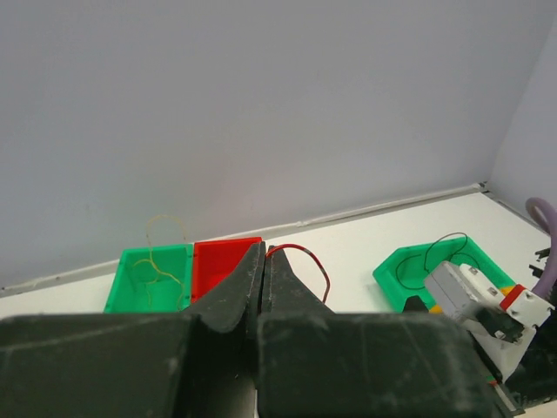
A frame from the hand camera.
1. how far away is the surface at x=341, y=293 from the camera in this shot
608 mm
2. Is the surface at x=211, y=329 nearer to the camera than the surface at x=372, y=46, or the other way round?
The surface at x=211, y=329
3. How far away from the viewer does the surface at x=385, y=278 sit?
582 mm
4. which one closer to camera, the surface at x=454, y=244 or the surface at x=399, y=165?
The surface at x=454, y=244
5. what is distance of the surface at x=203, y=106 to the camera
571 mm
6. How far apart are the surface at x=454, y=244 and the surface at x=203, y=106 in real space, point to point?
497 mm
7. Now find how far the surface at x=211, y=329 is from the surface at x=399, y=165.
816 mm
